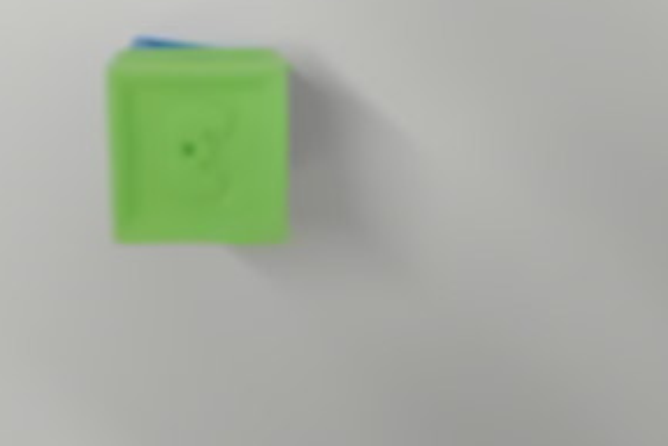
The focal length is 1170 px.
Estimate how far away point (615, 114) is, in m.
0.459
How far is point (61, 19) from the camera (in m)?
0.449
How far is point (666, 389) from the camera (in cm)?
49.1
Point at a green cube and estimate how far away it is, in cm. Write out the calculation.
Location: (200, 117)
Opposite edges: (112, 146), (286, 146)
Apparent span = 286 - 112 = 174 px
True span ~ 5.4 cm
Distance from the camera = focal length * true span / apparent span = 1170 * 5.4 / 174 = 36.3 cm
